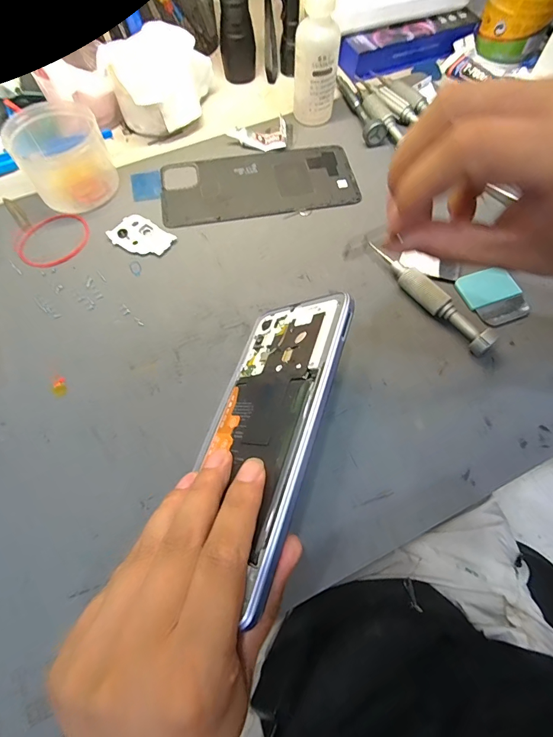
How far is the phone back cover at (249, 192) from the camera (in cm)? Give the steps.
Edge pixels: (160, 198), (353, 173)
True size parallel to the image plane ≈ 16.0 cm
Size in the image = √((353 − 160)² + (198 − 173)²) = 195 px
Focal length ≈ 380 px
Depth = focal length × true size ÷ size in the image = 380 × 16.0 ÷ 195 = 31.2 cm
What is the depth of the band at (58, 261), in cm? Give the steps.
Edge pixels: (20, 260), (87, 223)
True size parallel to the image plane ≈ 5.8 cm
Size in the image = √((87 − 20)² + (260 − 223)²) = 77 px
Depth = focal length × true size ÷ size in the image = 380 × 5.8 ÷ 77 = 28.6 cm
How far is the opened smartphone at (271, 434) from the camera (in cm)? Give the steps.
Edge pixels: (343, 294), (241, 633)
True size parallel to the image plane ≈ 18.2 cm
Size in the image = √((343 − 241)² + (633 − 294)²) = 354 px
Depth = focal length × true size ÷ size in the image = 380 × 18.2 ÷ 354 = 19.5 cm
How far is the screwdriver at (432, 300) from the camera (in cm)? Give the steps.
Edge pixels: (370, 241), (489, 350)
True size parallel to the image plane ≈ 10.8 cm
Size in the image = √((489 − 370)² + (350 − 241)²) = 161 px
Depth = focal length × true size ÷ size in the image = 380 × 10.8 ÷ 161 = 25.5 cm
